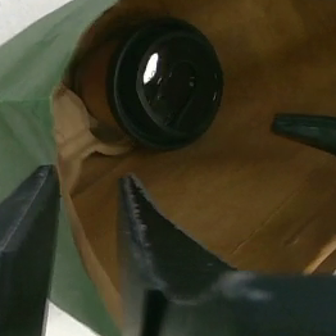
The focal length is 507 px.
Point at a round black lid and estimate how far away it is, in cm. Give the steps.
Location: (167, 82)
Endpoints: (123, 128), (209, 42)
Size in the image = sqrt((209 - 123)^2 + (128 - 42)^2) = 122 px
Physical size: about 7.7 cm
Depth = focal length * physical size / size in the image = 507 * 7.7 / 122 = 32.0 cm
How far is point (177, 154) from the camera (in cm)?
32.0
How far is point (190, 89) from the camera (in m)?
0.324
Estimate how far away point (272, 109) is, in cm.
29.4
